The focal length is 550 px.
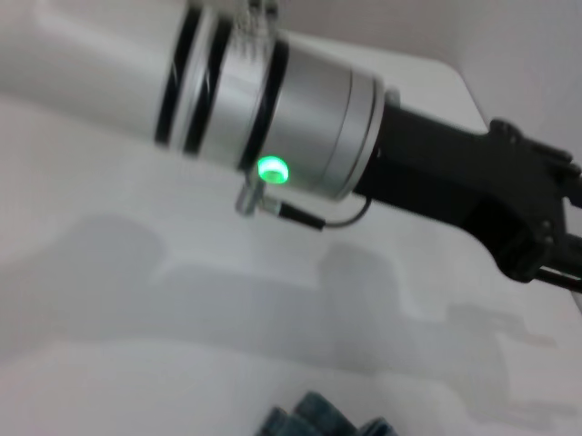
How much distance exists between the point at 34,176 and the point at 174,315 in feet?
0.464

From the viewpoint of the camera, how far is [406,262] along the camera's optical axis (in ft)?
1.439

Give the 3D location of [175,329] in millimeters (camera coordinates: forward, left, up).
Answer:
(345, 76, -69)

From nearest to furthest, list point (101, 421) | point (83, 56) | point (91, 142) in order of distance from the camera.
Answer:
point (83, 56) < point (101, 421) < point (91, 142)

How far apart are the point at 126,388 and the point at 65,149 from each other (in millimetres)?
188

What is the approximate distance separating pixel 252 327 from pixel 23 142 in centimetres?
21.2

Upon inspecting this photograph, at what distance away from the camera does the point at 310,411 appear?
0.326 metres

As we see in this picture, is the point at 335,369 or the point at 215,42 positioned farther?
the point at 335,369

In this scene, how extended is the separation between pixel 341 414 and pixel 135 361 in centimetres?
12.6

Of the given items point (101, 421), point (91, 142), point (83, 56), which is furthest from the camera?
point (91, 142)

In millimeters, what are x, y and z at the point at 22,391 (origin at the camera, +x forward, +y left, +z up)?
(297, 147, -93)

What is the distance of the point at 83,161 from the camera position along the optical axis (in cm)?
40.4

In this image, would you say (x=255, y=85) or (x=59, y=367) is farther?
(x=59, y=367)

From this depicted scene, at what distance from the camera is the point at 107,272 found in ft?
1.164

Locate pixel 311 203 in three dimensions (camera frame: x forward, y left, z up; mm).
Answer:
(446, -12, 13)

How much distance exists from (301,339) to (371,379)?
53mm

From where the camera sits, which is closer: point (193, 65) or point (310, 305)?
point (193, 65)

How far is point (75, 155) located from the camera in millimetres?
405

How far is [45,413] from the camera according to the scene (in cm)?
29.4

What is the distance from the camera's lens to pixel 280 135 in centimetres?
19.9

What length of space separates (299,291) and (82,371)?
14.9 centimetres

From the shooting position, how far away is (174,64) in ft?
0.614

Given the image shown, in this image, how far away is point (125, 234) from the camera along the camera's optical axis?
0.376 metres
